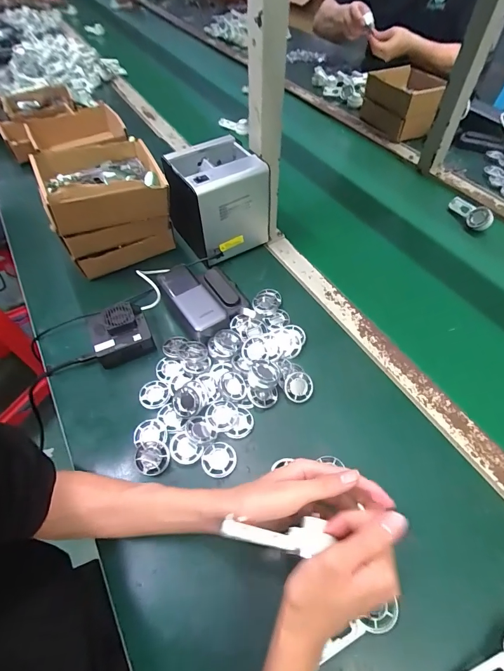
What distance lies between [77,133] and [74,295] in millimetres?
419

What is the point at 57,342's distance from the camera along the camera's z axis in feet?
1.691

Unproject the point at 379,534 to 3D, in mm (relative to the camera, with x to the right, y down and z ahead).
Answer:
(90, 140, 255)

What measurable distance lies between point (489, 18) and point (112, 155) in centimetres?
65.1

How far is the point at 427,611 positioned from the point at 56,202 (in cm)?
61.5

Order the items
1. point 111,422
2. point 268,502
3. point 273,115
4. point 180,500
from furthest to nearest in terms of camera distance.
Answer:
point 273,115 → point 111,422 → point 180,500 → point 268,502

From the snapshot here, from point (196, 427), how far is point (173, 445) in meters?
0.033

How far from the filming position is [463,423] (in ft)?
1.469

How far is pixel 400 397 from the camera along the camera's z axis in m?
0.476

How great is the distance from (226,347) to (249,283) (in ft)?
0.469

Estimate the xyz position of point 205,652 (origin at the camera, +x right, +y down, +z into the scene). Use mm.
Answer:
(-42, 293, 333)

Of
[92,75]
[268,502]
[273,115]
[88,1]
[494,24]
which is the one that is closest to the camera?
[268,502]

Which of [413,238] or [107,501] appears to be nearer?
[107,501]

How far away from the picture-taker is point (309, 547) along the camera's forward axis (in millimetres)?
286

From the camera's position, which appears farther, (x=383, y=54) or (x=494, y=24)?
(x=383, y=54)

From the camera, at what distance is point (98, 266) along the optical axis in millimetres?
584

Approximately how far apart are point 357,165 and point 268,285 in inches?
17.73

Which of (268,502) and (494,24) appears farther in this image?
(494,24)

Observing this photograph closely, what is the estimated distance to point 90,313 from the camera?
543 millimetres

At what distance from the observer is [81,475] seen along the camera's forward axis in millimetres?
366

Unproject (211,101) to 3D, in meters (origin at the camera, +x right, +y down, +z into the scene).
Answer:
(-0.115, -0.667, 1.031)

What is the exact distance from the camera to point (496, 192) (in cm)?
73.2

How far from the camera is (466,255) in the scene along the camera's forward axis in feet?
2.319
